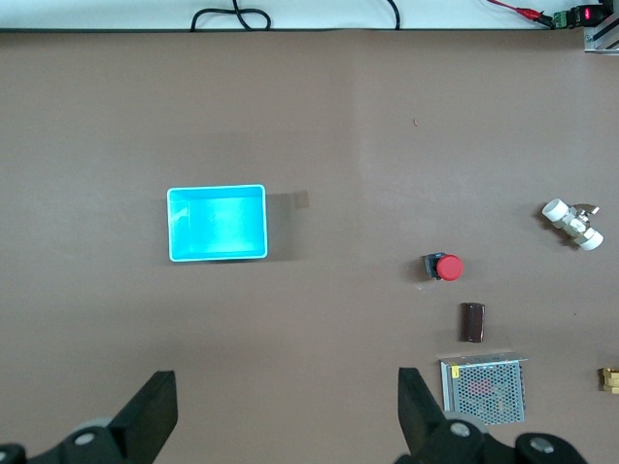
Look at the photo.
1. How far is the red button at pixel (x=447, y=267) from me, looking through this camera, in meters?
0.548m.
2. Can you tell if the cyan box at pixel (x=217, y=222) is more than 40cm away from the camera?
Yes.
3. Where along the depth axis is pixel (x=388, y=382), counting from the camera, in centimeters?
61.8cm.
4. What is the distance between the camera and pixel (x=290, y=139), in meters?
0.627m.
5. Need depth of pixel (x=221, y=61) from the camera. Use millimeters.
628mm.
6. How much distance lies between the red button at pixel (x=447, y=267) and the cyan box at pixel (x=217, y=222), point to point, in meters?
0.370m.
